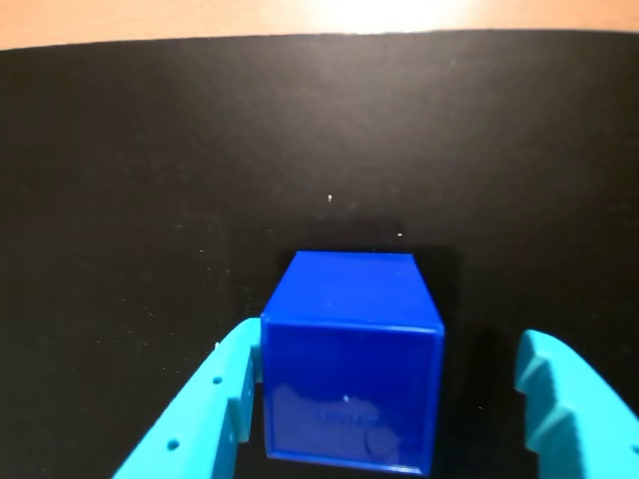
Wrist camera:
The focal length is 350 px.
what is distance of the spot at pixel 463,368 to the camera 15.9 cm
